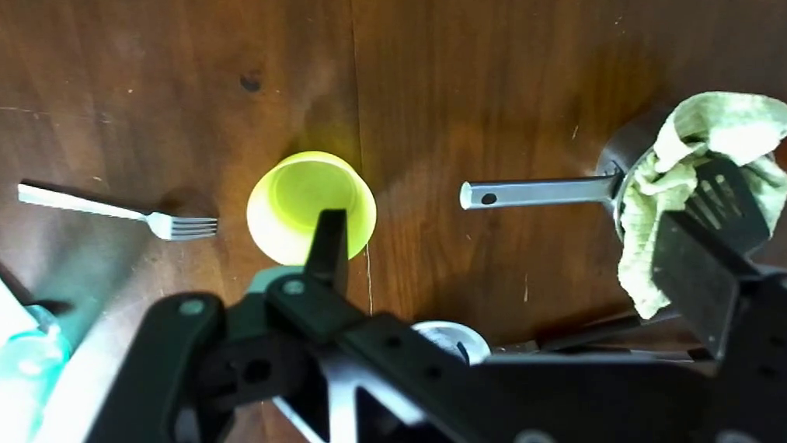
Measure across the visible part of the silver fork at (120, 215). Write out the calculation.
Physical size ≈ 18.9 cm
Endpoints: (18, 197), (215, 233)
Apparent size = √((215 - 18)² + (233 - 197)²) = 200 px
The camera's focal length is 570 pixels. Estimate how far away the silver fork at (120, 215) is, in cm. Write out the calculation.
Depth = focal length · physical size / apparent size = 570 · 18.9 / 200 = 53.9 cm
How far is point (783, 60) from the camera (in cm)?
57.5
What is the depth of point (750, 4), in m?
0.545
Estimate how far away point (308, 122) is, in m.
0.549
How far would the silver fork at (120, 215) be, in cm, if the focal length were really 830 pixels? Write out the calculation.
Depth = focal length · physical size / apparent size = 830 · 18.9 / 200 = 78.4 cm
